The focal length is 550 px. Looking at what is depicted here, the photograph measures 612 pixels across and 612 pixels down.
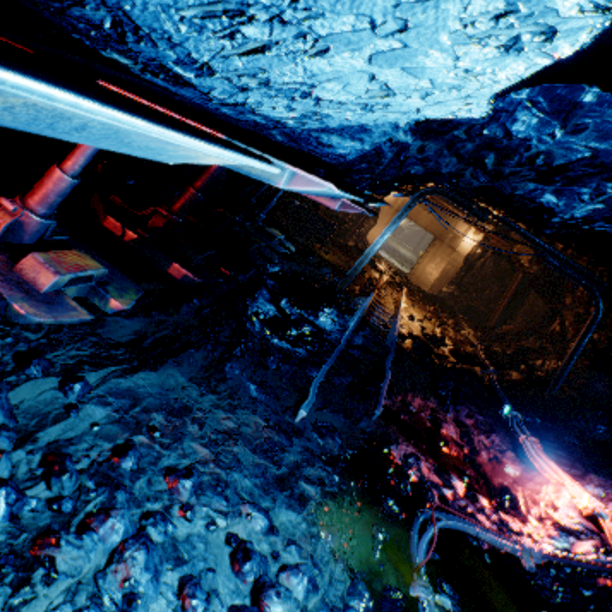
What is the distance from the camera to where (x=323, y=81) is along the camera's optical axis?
115 centimetres

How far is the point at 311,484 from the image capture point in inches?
201

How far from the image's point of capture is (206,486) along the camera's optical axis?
13.6 feet

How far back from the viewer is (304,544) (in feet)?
14.3

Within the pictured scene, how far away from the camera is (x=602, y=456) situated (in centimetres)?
1119

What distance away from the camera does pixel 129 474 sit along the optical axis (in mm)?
3764

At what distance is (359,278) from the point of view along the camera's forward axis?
16822 millimetres

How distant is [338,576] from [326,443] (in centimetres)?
178

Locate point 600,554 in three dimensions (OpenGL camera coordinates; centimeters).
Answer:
(319, -261, -651)

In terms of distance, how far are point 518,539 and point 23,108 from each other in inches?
258

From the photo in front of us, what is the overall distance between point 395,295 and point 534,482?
10.3 m

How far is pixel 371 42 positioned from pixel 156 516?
3269 mm

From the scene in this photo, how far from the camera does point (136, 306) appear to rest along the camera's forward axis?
578 centimetres

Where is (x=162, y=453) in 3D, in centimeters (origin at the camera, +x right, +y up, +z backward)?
(-103, -101, -413)

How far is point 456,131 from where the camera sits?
201 inches

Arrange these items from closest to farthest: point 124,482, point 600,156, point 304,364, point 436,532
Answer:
1. point 124,482
2. point 600,156
3. point 436,532
4. point 304,364

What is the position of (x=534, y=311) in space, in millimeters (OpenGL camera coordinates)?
(9243, -56, -22688)

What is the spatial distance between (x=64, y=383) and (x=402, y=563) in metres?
3.17

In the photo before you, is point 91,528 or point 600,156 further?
point 600,156

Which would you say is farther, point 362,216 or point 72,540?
point 362,216

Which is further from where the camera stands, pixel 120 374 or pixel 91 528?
pixel 120 374

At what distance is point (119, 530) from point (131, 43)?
2959 mm

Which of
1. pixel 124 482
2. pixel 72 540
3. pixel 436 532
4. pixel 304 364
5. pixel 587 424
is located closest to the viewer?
pixel 72 540
